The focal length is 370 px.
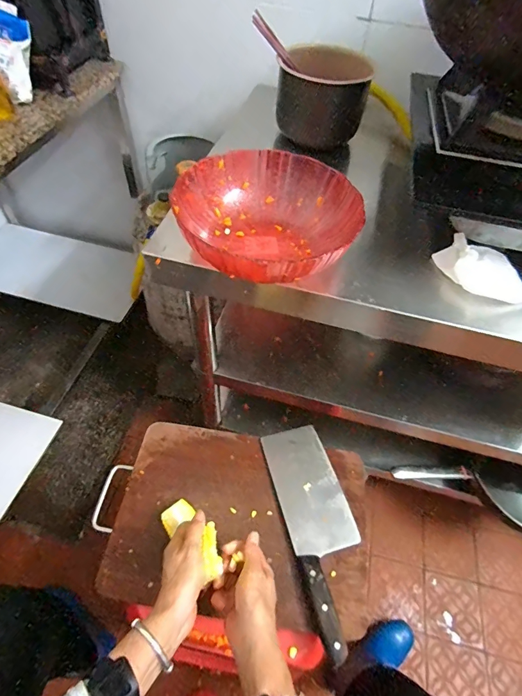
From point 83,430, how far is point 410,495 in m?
1.006

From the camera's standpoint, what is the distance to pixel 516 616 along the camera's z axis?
982 millimetres

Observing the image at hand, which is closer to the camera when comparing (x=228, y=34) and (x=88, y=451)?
(x=228, y=34)

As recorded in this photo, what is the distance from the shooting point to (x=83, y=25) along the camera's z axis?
794 millimetres

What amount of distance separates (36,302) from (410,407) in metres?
1.202

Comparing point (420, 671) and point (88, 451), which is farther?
point (88, 451)

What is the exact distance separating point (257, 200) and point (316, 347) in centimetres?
39.3

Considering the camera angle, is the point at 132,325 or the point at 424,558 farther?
the point at 132,325

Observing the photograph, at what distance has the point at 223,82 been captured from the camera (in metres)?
1.020

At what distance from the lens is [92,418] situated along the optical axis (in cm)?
119.9

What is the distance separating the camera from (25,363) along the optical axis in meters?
1.265

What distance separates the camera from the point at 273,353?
0.853 m

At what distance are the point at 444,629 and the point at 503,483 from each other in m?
0.401

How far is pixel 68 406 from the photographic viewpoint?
3.920 ft

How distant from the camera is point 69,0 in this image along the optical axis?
2.420ft

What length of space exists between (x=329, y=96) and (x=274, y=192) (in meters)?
0.218

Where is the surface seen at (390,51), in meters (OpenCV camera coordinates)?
(0.266, -0.610, 0.766)

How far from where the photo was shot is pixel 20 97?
714 millimetres

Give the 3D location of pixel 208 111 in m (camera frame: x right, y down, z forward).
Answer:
(-0.151, -0.681, 1.074)

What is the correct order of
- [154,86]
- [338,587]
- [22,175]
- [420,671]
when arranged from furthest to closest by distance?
[22,175] > [154,86] > [420,671] > [338,587]

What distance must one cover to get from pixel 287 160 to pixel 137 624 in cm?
59.8

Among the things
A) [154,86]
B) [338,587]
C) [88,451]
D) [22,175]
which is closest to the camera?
[338,587]

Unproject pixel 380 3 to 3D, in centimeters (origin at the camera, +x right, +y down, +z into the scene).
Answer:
(22.8, -65.8, 71.1)
